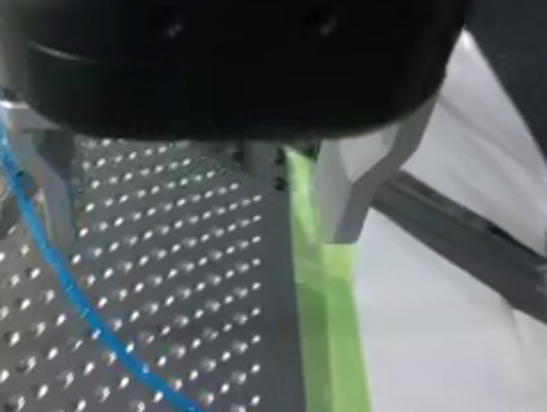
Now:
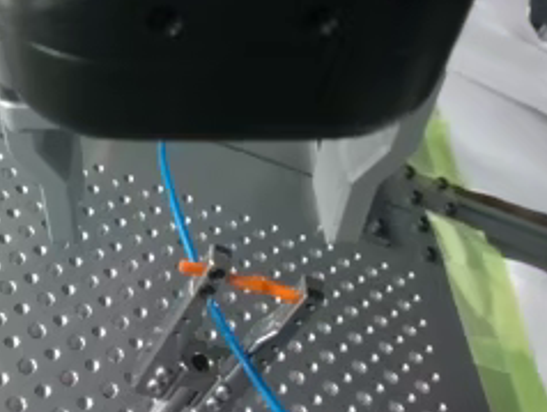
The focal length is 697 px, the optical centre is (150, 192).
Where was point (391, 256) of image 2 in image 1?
[243, 179]
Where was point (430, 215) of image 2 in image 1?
[289, 150]
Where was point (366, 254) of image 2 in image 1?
[219, 173]
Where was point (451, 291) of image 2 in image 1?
[290, 217]
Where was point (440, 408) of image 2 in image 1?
[253, 311]
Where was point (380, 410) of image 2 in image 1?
[196, 305]
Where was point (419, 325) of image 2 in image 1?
[252, 241]
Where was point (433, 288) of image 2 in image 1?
[274, 212]
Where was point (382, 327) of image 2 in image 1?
[217, 237]
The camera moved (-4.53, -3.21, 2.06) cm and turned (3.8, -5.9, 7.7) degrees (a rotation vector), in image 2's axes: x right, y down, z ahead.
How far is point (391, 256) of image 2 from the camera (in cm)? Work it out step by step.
Match in image 1: (243, 179)
Lens distortion: small
Without the rotation = (243, 179) rotated by (-3.8, 5.9, -7.7) degrees = (318, 208)
Disparity in x = 318 - 391 = -73 px
Pixels from centre = 318 - 150 = 168 px
Depth = (focal length × move right - pixels from centre × move ahead) / disparity = (697 × (-4.53) - 168 × 2.06) / (-73) = (-3157.41 - 346.08) / (-73) = -3503.49 / (-73) = 48.0 cm
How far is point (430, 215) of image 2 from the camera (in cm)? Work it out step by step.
Match in image 1: (289, 150)
Lens distortion: small
Without the rotation = (289, 150) rotated by (-3.8, 5.9, -7.7) degrees = (361, 172)
Disparity in x = 361 - 430 = -69 px
Pixels from centre = 361 - 150 = 211 px
Depth = (focal length × move right - pixels from centre × move ahead) / disparity = (697 × (-4.53) - 211 × 2.06) / (-69) = (-3157.41 - 434.66) / (-69) = -3592.07 / (-69) = 52.1 cm
